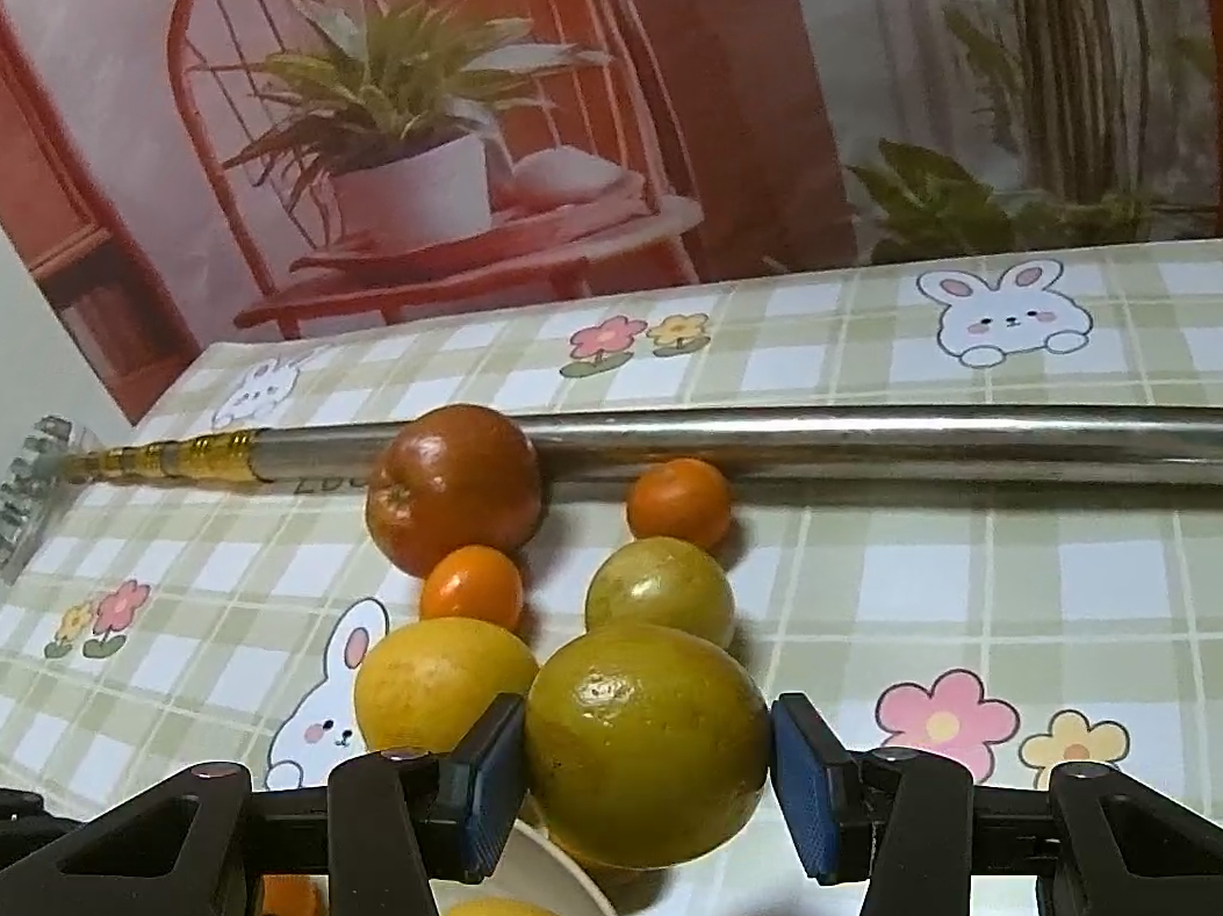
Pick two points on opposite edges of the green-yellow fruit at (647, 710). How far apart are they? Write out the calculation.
True size ≈ 3.9 cm
Edges: (640, 868), (652, 623)
Size in the image = √((652 − 640)² + (868 − 623)²) = 245 px
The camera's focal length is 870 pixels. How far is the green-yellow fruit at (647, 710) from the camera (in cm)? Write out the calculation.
Distance = focal length × true size ÷ size in the image = 870 × 3.9 ÷ 245 = 13.8 cm
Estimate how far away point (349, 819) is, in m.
0.082
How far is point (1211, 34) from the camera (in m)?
0.424
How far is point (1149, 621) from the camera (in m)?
0.232
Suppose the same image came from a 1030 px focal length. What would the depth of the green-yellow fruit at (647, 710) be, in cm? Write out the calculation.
Distance = focal length × true size ÷ size in the image = 1030 × 3.9 ÷ 245 = 16.4 cm
